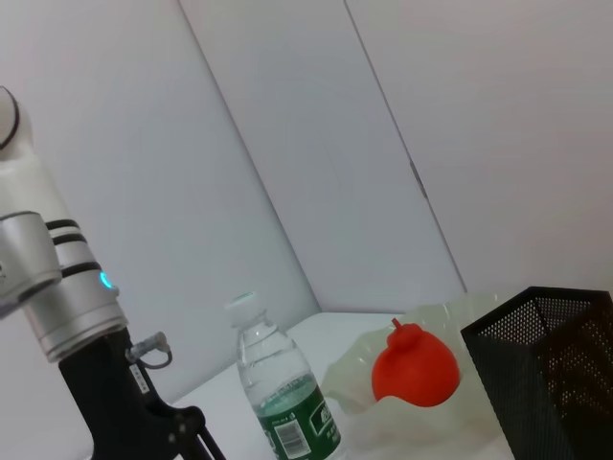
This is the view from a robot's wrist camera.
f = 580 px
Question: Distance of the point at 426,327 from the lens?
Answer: Maybe 64.2 cm.

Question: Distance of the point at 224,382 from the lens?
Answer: Maybe 90.5 cm.

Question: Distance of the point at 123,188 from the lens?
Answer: Maybe 92.4 cm.

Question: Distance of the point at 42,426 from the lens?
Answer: Maybe 84.2 cm.

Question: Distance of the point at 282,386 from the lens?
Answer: Maybe 48.6 cm.

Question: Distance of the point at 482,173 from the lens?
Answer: Maybe 61.1 cm.

